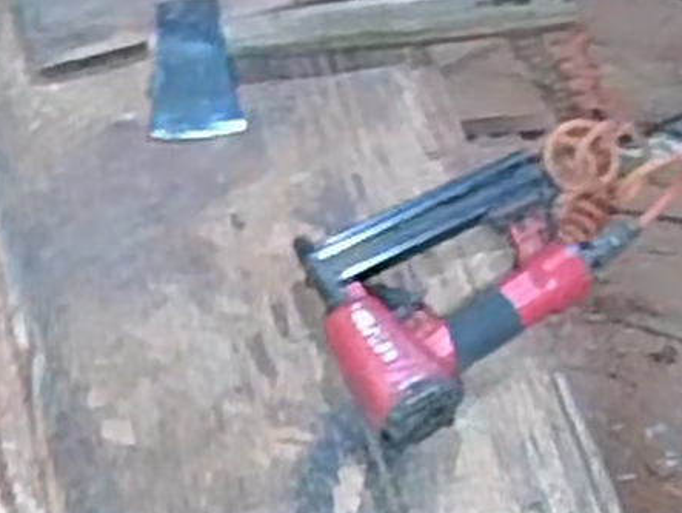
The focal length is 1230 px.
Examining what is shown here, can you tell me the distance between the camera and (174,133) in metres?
1.009

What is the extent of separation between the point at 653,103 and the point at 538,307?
1089mm

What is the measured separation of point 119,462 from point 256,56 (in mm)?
352

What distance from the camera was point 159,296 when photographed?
0.937 meters

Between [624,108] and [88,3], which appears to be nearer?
[88,3]

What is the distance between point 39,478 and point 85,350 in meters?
0.097

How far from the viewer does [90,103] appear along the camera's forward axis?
103.1cm

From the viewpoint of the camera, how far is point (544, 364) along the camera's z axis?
0.892 m

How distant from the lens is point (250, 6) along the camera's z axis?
104.3 centimetres

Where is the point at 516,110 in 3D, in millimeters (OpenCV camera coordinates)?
(267, -223, 1870)

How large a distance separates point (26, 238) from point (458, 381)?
14.11 inches

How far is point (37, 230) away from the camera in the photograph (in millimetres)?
972

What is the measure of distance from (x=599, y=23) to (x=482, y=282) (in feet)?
3.794

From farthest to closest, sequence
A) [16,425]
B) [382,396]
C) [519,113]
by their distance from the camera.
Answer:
[519,113] → [16,425] → [382,396]

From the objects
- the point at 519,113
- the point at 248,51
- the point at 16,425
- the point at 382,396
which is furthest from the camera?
the point at 519,113

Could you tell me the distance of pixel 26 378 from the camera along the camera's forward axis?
92.7cm

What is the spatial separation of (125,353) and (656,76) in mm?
1255

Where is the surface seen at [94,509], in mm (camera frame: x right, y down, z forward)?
(-171, 176, 866)

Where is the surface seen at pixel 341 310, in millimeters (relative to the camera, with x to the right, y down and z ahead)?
(0, 39, 881)

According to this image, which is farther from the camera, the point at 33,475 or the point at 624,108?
the point at 624,108

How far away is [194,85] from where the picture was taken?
3.318 feet

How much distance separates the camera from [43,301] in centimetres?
93.9

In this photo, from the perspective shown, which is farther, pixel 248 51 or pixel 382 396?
pixel 248 51
